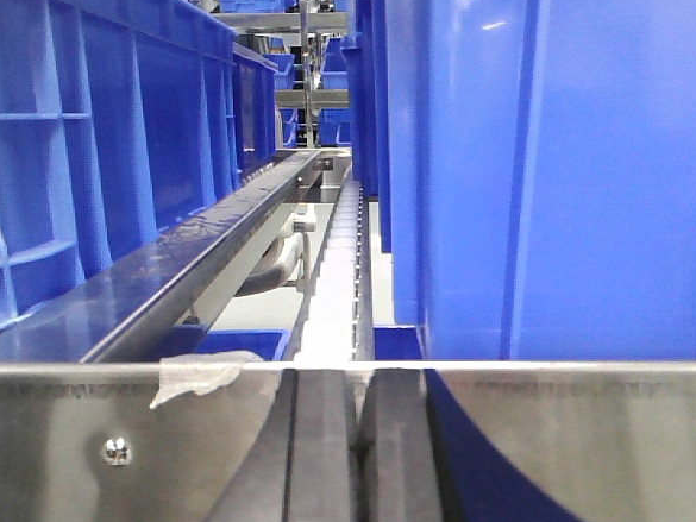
depth of pixel (602, 143):
172 mm
depth diff pixel (114, 220) - pixel (414, 109):
112 mm
camera-to-pixel (358, 438) distance:
94 mm
depth reading for pixel (54, 417):
184 mm
depth reading for the rail at pixel (597, 459):
188 mm
the screw at pixel (118, 450) camera distance:
183 mm
pixel (533, 46) camera distance:
165 mm
depth to pixel (466, 321):
195 mm
